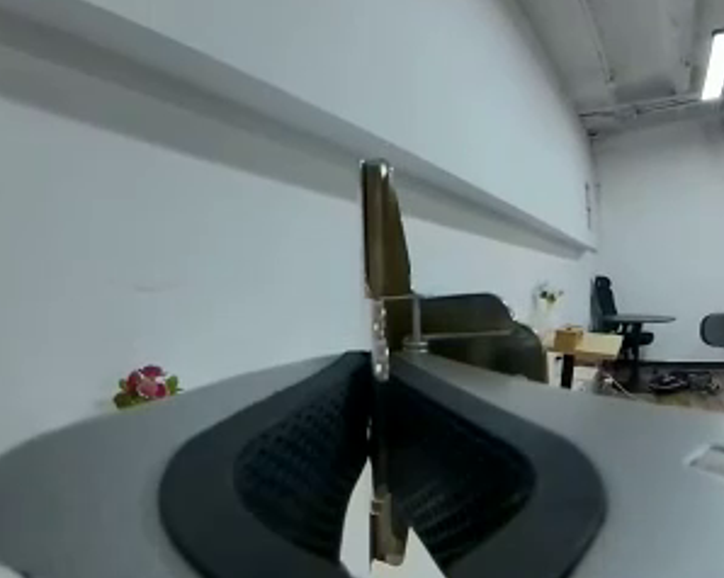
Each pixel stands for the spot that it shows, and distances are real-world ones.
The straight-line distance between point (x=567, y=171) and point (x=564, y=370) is 176 centimetres.
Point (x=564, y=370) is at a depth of 225 centimetres.
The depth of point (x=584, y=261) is 392 centimetres.
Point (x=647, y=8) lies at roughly 196 centimetres from the camera.
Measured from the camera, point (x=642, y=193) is 386 centimetres away.
